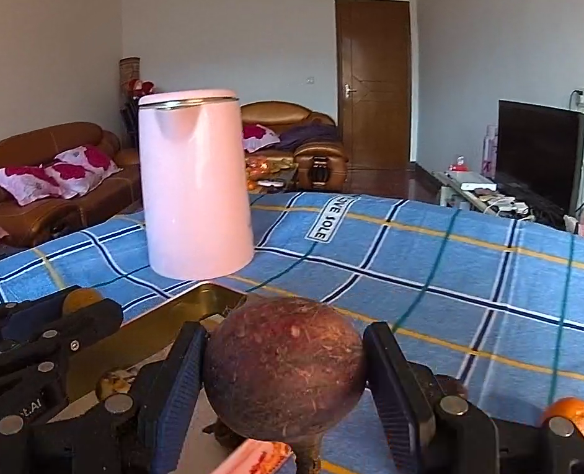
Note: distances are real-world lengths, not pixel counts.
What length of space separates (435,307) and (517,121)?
5.918 feet

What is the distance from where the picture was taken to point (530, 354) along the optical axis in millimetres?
279

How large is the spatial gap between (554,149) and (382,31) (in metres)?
3.197

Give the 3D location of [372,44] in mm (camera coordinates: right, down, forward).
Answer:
(947, -2222, 3939)

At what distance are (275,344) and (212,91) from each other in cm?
34.9

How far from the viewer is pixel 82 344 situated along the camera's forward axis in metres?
0.152

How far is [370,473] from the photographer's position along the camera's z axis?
0.195 meters

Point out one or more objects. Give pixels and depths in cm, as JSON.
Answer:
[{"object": "tin", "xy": [211, 298], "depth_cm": 34.2}, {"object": "large brown round fruit", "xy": [286, 366], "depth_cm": 9.6}]

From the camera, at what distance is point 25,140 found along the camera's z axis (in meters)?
2.292

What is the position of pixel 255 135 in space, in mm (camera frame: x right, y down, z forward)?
(-344, -970, 3546)

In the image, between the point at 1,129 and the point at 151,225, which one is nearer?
the point at 151,225

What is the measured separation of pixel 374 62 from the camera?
4017mm

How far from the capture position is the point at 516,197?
1749mm

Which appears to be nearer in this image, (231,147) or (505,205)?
(231,147)

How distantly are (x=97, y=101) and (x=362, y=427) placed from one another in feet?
14.001

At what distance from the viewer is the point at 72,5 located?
9.440 ft

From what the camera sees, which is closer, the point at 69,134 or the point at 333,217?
the point at 333,217

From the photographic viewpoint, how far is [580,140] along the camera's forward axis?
1.178 m
